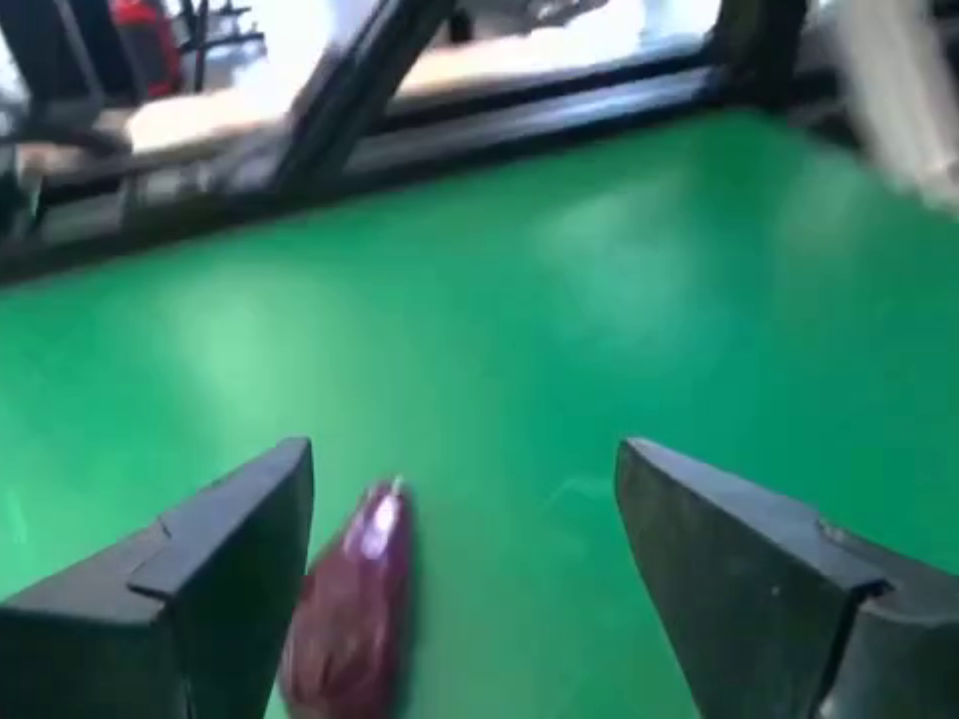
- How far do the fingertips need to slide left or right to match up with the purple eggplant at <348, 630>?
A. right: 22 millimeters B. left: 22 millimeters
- B
